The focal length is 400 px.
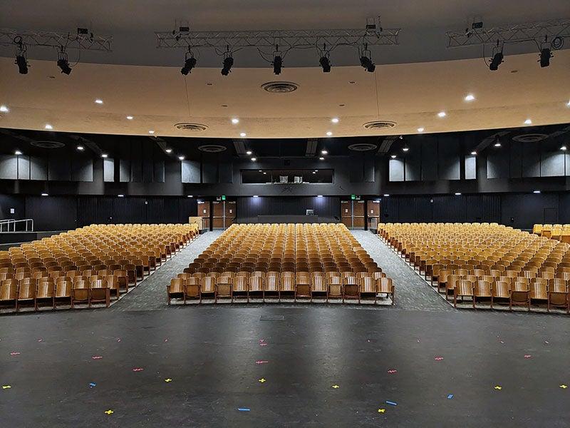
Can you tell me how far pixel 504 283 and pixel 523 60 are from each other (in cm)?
455

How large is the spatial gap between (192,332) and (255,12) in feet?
17.9

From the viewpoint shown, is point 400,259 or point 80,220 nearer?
point 400,259

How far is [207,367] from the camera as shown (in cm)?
484

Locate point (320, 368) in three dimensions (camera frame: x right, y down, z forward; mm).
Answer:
(424, 1856, 4789)

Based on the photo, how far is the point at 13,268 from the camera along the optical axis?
9.53 m

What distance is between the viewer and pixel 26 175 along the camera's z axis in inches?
821

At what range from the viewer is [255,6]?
6723mm

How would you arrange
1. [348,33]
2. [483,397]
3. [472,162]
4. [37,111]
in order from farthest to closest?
[472,162] → [37,111] → [348,33] → [483,397]

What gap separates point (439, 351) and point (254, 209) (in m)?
20.8

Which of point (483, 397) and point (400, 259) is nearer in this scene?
point (483, 397)

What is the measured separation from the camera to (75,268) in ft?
31.8

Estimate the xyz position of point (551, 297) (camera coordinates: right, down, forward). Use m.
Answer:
(5.15, 1.62, 7.68)

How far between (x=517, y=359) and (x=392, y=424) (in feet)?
7.95

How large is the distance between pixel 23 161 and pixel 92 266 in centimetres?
1479

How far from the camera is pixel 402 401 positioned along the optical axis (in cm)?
398

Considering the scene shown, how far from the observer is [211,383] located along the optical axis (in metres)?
4.42

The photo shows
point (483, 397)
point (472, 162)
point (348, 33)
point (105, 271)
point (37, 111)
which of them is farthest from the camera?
point (472, 162)

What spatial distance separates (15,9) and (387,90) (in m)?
7.99

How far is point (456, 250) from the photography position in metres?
11.7

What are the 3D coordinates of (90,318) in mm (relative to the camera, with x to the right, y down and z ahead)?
(-3360, 1800, 6863)

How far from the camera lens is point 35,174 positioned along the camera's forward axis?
834 inches

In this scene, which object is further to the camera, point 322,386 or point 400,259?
point 400,259
